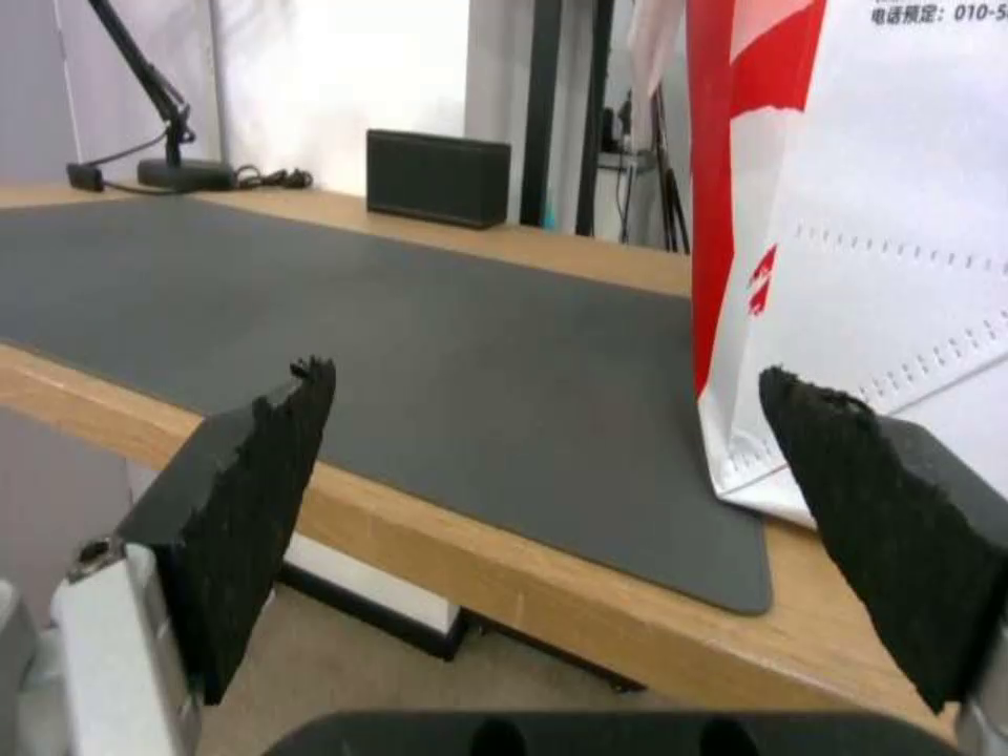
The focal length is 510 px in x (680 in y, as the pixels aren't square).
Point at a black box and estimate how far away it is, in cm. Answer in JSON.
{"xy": [446, 180], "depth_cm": 77.5}
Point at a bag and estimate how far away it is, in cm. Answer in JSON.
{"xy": [848, 117], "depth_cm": 20.1}
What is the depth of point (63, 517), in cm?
111.2
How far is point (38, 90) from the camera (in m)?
1.04
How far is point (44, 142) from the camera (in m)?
1.06
